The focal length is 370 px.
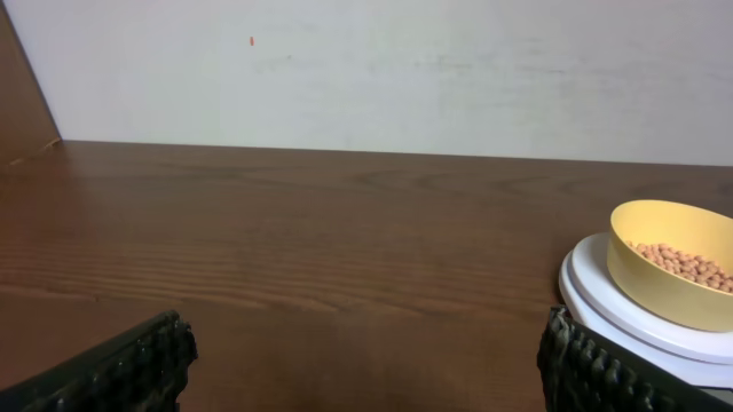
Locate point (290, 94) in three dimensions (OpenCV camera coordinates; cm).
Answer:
(-12.4, -17.5, 58.0)

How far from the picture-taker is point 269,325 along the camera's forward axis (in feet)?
0.983

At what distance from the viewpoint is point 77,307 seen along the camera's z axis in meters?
0.310

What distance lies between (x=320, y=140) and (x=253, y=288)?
33.8 centimetres

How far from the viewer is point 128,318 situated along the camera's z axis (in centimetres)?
30.1

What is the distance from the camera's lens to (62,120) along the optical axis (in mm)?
613

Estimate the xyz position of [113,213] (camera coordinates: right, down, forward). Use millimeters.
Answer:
(-300, 8, 432)

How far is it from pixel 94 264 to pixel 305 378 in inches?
9.78

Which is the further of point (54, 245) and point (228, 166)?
point (228, 166)

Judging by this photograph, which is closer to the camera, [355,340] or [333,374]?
[333,374]

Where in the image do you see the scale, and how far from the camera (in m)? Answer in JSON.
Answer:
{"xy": [630, 321], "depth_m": 0.272}

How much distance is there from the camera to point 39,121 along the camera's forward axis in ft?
1.938

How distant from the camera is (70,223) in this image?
1.351ft

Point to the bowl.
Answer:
[671, 263]

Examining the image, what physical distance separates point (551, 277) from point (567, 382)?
29.8 cm

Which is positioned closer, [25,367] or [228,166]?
[25,367]

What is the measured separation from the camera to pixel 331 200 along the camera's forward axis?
468mm

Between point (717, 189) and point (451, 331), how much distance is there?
1.642ft

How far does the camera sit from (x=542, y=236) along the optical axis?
1.349 ft
